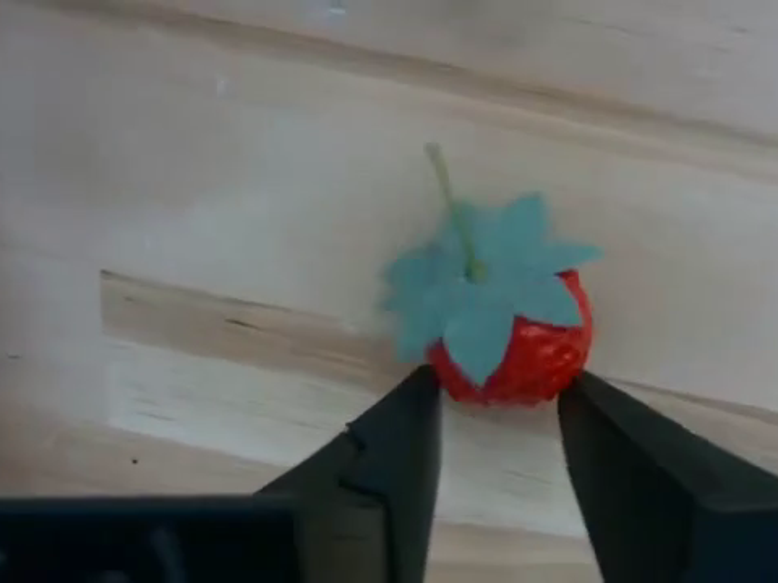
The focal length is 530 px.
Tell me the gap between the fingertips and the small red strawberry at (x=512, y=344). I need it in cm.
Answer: roughly 1.6 cm
